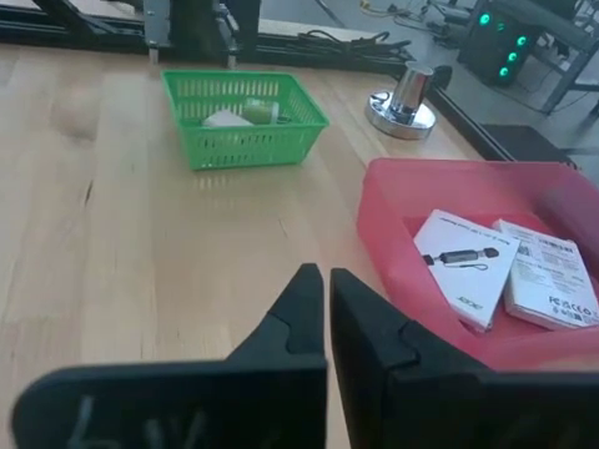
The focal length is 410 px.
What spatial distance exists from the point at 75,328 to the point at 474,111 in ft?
9.88

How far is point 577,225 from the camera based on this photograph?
1.416 ft

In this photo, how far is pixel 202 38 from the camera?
556mm

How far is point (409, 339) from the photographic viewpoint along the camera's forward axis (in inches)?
2.60

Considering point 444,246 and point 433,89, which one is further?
point 433,89

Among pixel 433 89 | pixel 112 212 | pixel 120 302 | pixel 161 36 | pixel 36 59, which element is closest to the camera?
pixel 120 302

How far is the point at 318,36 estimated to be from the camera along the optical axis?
66.1 cm

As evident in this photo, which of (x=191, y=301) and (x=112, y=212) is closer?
(x=191, y=301)

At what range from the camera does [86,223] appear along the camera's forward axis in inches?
12.91

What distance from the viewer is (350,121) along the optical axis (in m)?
0.55

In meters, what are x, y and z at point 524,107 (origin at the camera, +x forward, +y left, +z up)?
(3.030, -1.705, 0.883)

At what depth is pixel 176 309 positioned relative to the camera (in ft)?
0.95

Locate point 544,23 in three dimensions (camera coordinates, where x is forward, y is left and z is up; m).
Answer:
(2.920, -1.797, 1.476)

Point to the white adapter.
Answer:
(227, 121)

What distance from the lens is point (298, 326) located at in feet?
0.23

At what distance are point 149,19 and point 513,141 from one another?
2.55m

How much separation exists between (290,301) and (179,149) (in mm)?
377

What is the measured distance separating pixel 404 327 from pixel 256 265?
10.70 inches

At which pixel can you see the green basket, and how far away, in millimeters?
[247, 145], 398 millimeters
